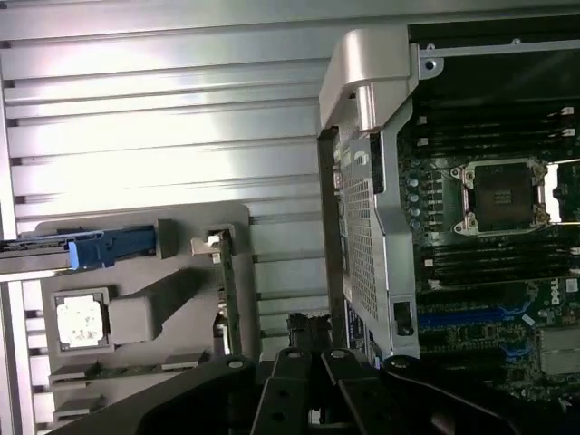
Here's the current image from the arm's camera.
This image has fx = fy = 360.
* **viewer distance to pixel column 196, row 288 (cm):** 36.7
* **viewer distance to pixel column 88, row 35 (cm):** 36.6
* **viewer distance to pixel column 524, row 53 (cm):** 20.9
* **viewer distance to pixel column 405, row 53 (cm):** 20.0
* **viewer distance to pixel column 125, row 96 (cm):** 36.8
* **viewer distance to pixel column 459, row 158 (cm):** 35.3
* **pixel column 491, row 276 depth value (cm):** 35.5
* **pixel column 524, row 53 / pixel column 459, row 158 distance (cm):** 15.1
